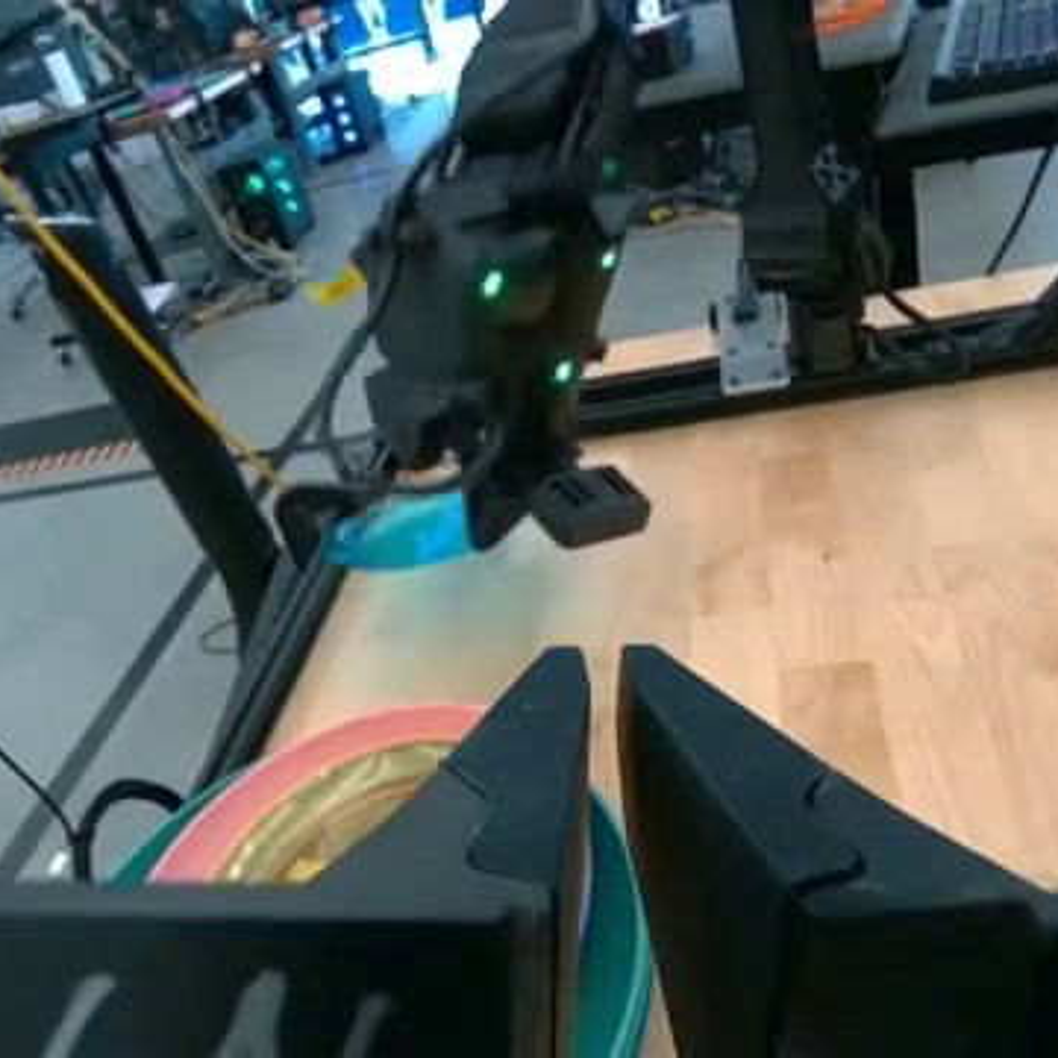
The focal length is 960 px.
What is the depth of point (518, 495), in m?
0.53
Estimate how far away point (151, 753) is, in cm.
211.8
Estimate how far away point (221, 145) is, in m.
5.33
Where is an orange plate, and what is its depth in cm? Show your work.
Pixel: (374, 733)
Endpoints: (154, 867), (440, 705)
Apparent size = √((440 - 154)² + (867 - 705)²) = 329 px
Actual size ≈ 14.7 cm
Distance from the camera = focal length × actual size / apparent size = 960 × 14.7 / 329 = 42.9 cm
